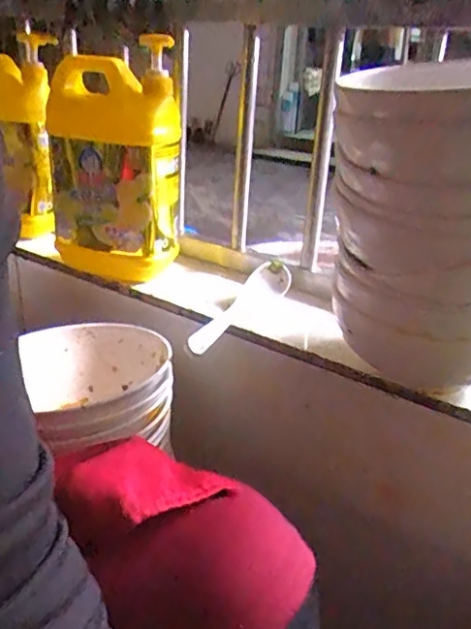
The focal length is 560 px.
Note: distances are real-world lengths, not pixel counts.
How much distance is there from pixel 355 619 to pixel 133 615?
0.381 meters

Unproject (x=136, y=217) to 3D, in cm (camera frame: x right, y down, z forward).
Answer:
(-10.8, -10.5, 60.4)

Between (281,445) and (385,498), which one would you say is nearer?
(385,498)

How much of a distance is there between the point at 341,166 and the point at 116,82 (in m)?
0.298

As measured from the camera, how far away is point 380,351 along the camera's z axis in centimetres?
45.0

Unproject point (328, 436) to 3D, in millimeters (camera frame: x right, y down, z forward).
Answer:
(90, 119, 543)

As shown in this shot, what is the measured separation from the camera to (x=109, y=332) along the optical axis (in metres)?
0.600

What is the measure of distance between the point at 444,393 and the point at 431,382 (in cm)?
2.5

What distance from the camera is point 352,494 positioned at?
54.6 cm

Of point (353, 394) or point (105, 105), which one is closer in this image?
point (353, 394)

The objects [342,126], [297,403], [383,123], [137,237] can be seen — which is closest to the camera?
[383,123]

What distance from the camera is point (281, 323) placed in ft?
2.067

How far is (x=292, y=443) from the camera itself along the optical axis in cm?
57.5

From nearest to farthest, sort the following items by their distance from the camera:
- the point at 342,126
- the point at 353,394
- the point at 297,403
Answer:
1. the point at 342,126
2. the point at 353,394
3. the point at 297,403

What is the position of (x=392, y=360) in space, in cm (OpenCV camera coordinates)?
(12.6, 3.7, 44.7)

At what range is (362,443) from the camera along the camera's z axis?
517 millimetres

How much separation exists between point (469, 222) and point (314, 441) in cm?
27.6

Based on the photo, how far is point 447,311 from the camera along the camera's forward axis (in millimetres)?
403

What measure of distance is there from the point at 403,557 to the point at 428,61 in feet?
1.512

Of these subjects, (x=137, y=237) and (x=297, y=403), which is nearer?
(x=297, y=403)

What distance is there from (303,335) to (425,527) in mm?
225

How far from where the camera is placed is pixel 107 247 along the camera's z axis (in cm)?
62.6

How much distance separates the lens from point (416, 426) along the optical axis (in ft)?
1.551
